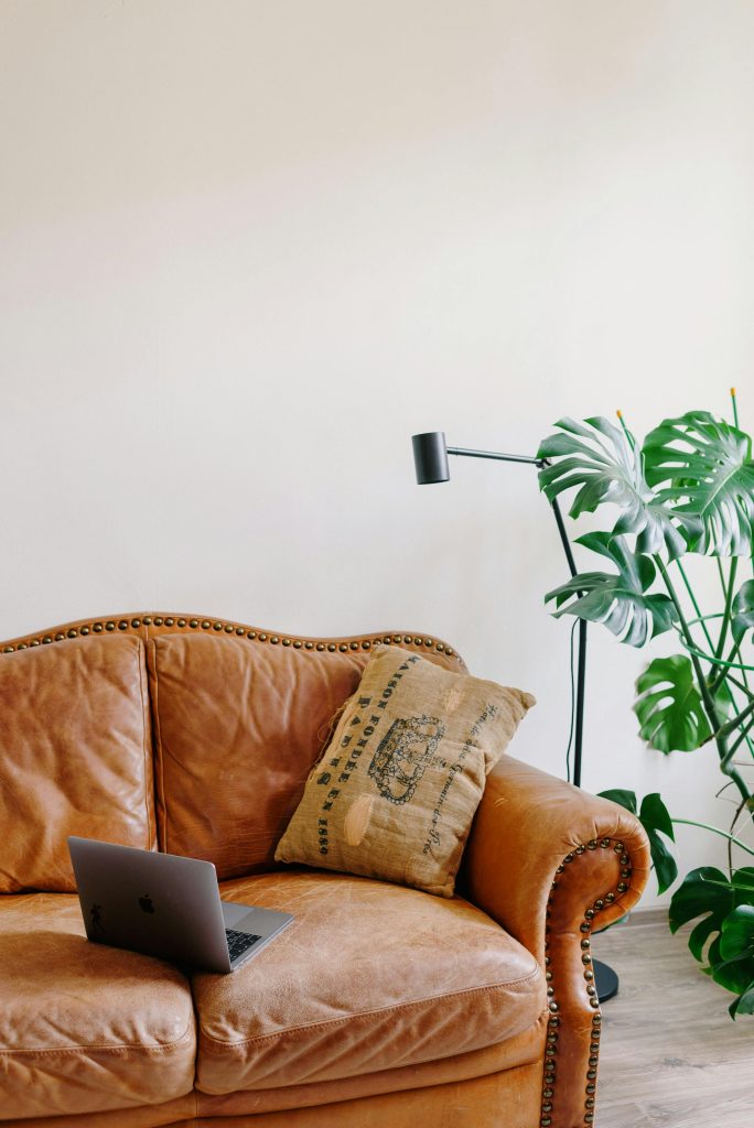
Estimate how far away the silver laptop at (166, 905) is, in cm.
154.7
